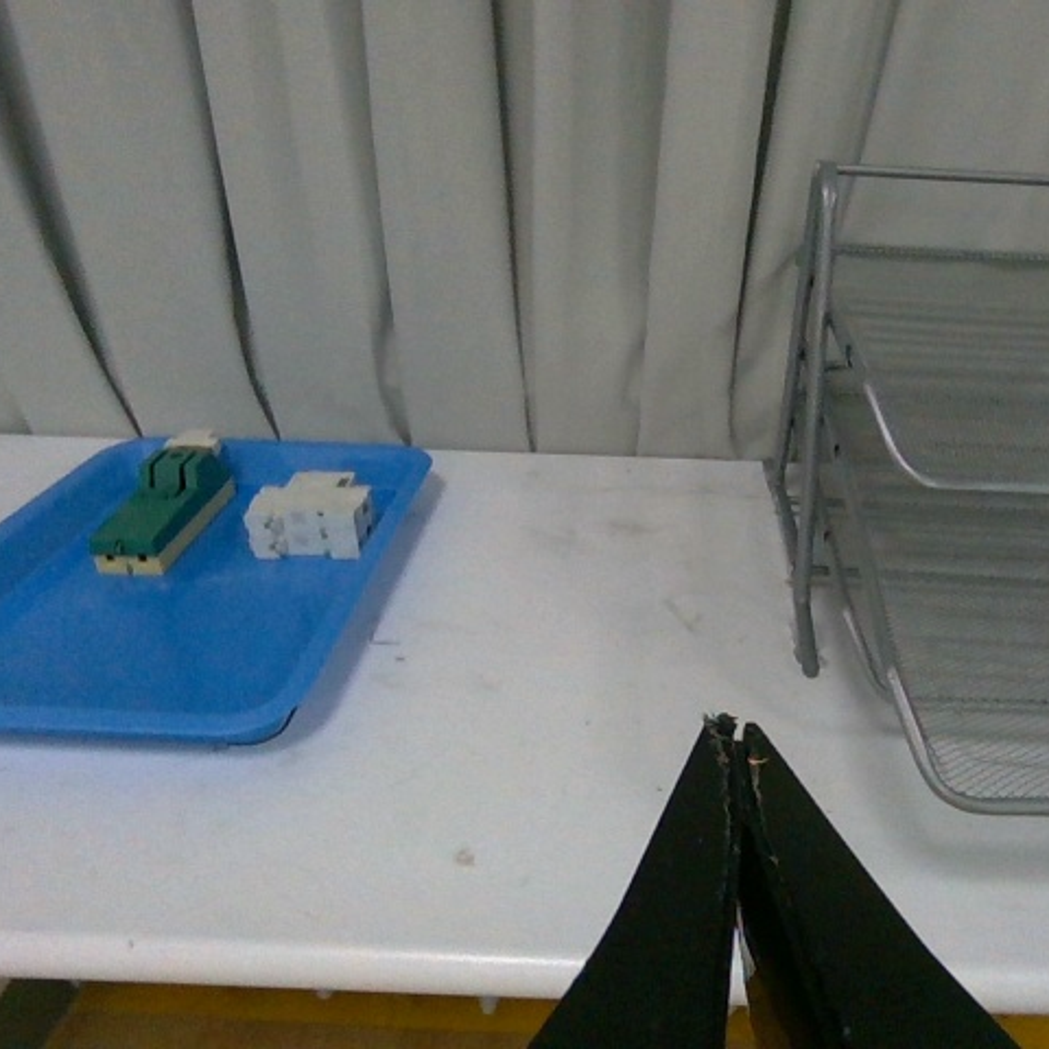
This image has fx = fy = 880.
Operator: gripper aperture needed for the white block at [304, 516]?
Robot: roughly 0.087 m
